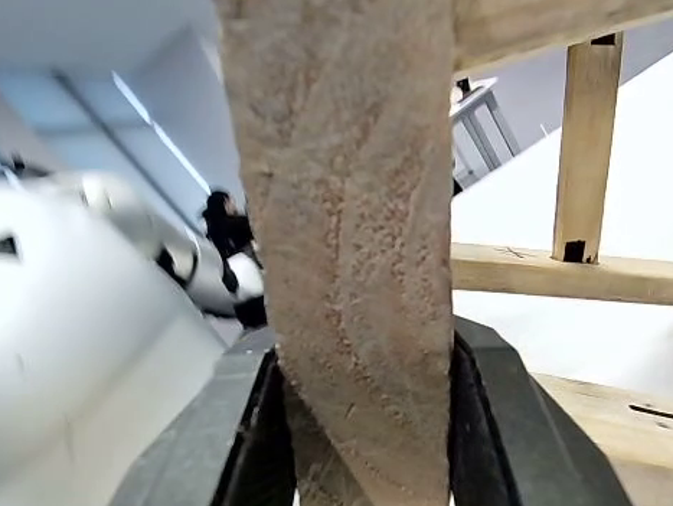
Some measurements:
Find the distance between pixel (457, 466) and the camera. [millimetres]
Answer: 71
I'd like to know which is nearer the camera: the crossbar at pixel (597, 278) or pixel (299, 212).
Answer: pixel (299, 212)
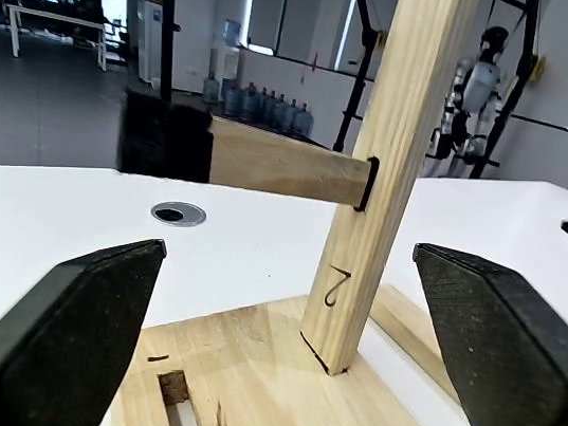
Find the distance between the upright leg at pixel (398, 159) and the camera. [millimetres]
Answer: 173
I'd like to know which is nearer the camera: pixel (436, 376) or pixel (461, 273).
Answer: pixel (461, 273)
